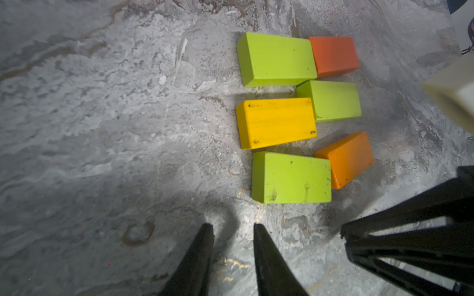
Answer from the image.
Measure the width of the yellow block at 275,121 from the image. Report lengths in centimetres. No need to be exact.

3 centimetres

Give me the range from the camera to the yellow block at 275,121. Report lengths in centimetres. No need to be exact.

11 centimetres

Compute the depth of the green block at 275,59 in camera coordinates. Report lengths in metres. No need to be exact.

0.11 metres

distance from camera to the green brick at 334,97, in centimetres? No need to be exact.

13 centimetres

